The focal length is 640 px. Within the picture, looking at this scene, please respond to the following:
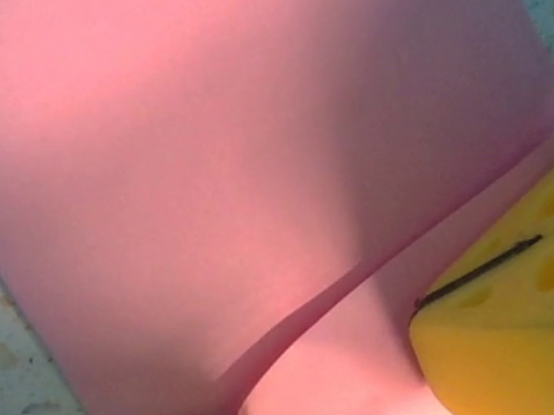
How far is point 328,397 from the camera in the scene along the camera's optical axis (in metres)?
0.10

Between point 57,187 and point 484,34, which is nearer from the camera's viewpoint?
point 57,187

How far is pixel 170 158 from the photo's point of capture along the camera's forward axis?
9.3 cm

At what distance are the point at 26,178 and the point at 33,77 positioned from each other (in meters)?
0.01

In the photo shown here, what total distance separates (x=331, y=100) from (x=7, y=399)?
0.216ft

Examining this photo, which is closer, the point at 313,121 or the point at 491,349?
the point at 491,349

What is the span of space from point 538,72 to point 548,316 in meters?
0.06

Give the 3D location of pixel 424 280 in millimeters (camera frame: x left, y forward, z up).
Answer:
(-24, 105, -12)

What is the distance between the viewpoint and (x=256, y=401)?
94 millimetres

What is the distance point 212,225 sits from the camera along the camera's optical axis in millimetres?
94

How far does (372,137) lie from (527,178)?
30 mm

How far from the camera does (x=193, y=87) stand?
0.10 meters

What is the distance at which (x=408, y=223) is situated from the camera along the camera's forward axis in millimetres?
106

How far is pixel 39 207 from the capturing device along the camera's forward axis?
0.09 meters

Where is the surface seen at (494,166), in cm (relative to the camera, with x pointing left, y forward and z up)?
(-3.7, 11.3, 0.7)

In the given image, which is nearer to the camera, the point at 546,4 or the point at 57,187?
the point at 57,187

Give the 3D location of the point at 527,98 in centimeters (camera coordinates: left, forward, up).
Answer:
(-4.4, 11.6, 1.9)

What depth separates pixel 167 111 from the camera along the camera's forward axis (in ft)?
0.31

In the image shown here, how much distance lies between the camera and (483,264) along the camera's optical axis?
9.2cm

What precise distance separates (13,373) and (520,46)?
0.10 metres

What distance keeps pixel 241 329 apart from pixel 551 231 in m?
0.04
